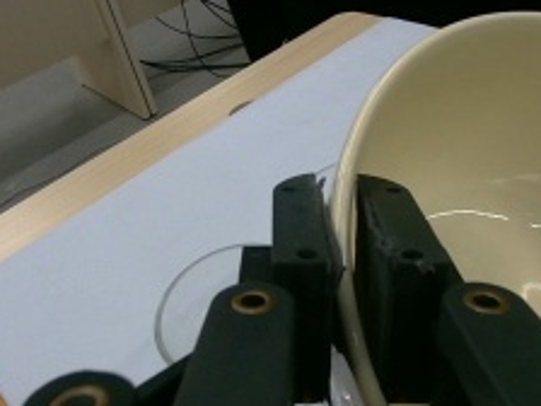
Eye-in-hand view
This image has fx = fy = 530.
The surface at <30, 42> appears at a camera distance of 155.3 cm.
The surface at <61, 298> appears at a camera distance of 37.9 cm.
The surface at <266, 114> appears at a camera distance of 50.9 cm.
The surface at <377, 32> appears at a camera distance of 59.8 cm.
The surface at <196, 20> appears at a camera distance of 242.8 cm.
